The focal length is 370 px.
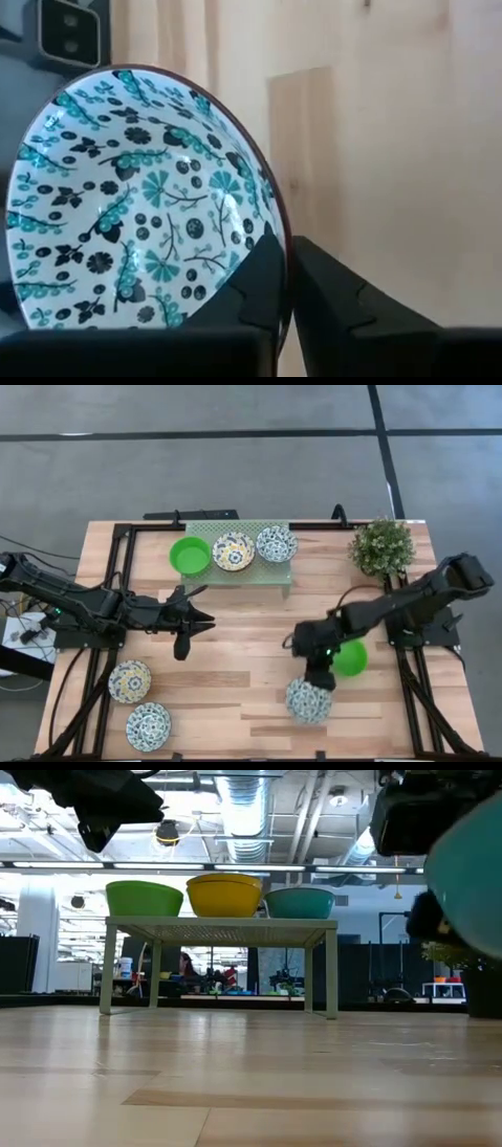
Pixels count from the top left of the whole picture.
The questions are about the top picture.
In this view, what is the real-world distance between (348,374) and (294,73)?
0.157 meters

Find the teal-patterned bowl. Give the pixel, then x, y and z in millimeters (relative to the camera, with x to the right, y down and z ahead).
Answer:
[144,201], at (-45, 6, 157)

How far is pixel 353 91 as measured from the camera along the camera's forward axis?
17.2 centimetres

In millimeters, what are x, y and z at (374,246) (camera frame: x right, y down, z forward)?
(55, 26, 167)

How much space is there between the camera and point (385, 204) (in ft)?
0.538

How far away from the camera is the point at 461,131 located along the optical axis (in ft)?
0.480

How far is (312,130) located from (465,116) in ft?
0.216

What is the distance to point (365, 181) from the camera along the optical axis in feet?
0.555

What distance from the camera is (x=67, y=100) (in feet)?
0.442

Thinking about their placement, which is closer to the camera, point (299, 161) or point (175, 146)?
point (175, 146)

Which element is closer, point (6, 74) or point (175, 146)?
point (175, 146)

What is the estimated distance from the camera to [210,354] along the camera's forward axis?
1.42 inches

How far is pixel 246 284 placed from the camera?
0.075 meters

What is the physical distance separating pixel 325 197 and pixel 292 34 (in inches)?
3.31

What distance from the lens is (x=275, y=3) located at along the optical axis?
19.6 cm

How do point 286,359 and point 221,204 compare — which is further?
point 286,359

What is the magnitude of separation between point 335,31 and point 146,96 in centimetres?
10.0

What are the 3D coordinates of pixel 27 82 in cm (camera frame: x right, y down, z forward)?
(-16.5, -7.8, 27.4)
